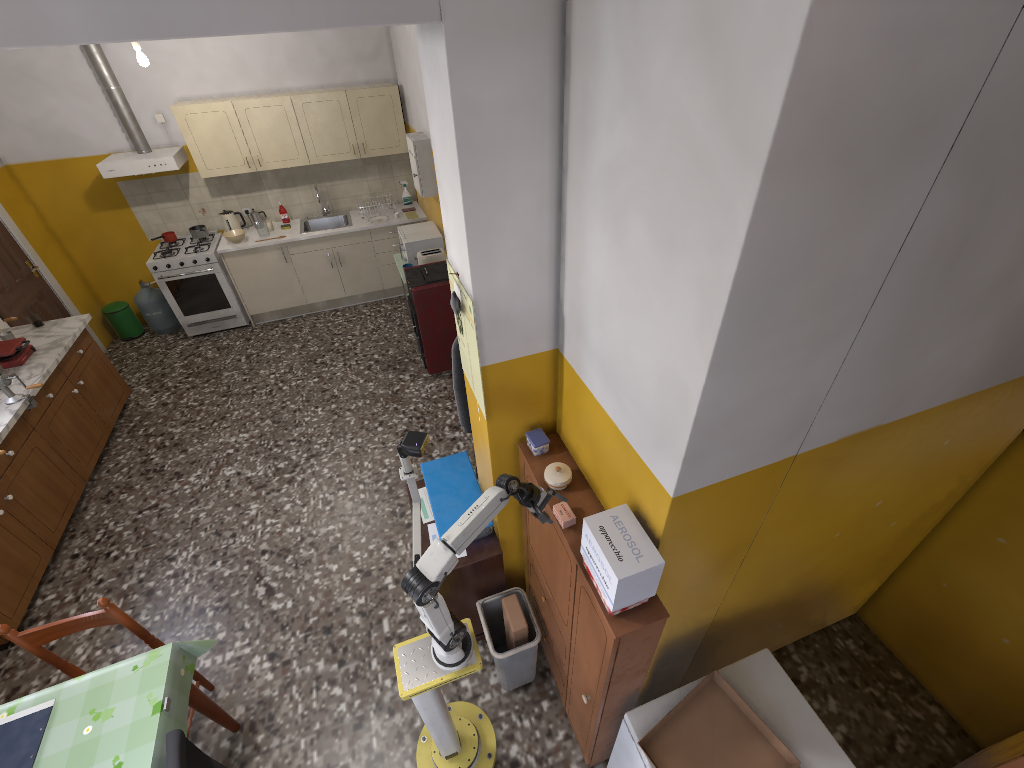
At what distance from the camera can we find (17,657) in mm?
2507

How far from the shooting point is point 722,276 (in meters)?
0.735

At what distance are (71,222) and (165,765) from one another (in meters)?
5.213

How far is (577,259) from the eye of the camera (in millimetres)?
1225

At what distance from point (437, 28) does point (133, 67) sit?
4855mm

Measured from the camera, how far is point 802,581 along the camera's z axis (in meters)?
1.804

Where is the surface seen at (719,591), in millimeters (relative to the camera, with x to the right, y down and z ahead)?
(697, 697, 1546)

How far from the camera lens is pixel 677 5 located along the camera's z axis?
687mm

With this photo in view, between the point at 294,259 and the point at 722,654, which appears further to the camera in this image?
the point at 294,259

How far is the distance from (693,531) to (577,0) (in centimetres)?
124.0

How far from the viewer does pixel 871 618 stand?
2.403 metres

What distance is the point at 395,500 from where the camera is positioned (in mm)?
3210

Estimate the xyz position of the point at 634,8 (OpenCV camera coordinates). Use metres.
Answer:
(0.207, -0.634, 0.777)

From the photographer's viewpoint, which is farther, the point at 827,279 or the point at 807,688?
the point at 807,688

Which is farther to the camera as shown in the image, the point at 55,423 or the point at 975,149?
the point at 55,423

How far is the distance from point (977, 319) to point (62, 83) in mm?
6212

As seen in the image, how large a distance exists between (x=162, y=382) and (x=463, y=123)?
4.707 metres

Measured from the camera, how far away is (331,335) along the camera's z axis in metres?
4.935

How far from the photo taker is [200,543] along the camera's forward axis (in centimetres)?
301.2

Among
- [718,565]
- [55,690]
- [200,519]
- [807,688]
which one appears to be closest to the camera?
[718,565]

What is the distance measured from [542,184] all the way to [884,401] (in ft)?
3.305

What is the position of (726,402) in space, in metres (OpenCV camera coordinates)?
(0.422, 0.036, 0.906)

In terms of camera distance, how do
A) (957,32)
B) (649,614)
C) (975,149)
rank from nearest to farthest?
(957,32), (975,149), (649,614)
